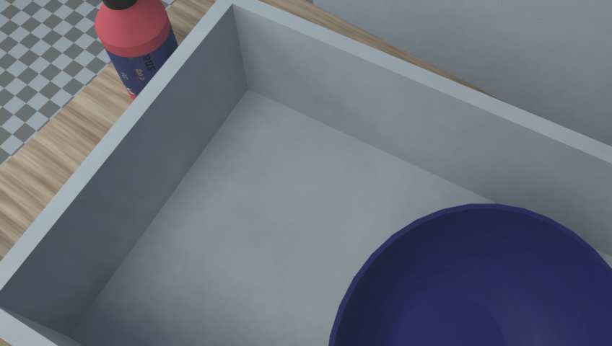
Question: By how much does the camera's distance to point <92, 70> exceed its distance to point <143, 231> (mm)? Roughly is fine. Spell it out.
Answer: eight hundred fifty-six millimetres

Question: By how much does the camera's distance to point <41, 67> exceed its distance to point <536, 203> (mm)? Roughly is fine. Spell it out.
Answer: eight hundred eighty-five millimetres

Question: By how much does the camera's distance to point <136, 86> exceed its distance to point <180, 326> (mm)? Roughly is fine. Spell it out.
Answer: sixty-nine millimetres

